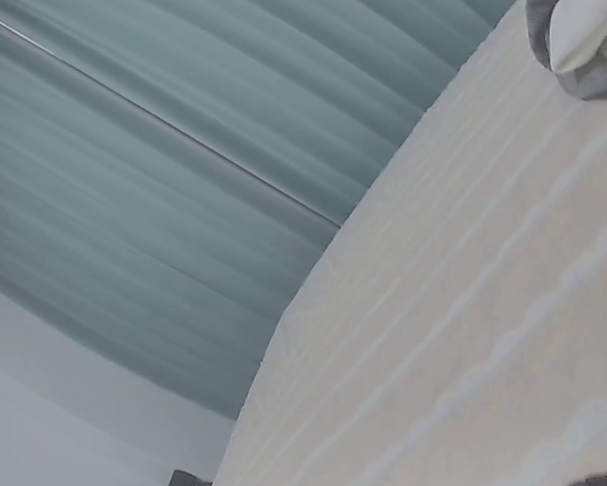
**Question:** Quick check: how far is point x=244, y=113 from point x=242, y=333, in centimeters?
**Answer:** Roughly 110.2 centimeters.

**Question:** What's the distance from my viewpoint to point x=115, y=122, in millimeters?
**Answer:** Roughly 1771 millimeters.

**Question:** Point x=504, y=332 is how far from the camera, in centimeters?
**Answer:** Roughly 19.6 centimeters.

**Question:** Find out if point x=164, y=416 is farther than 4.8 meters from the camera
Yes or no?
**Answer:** No.

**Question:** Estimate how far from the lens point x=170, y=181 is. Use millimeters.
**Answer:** Roughly 1835 millimeters.

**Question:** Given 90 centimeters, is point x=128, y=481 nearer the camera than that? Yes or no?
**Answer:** No.

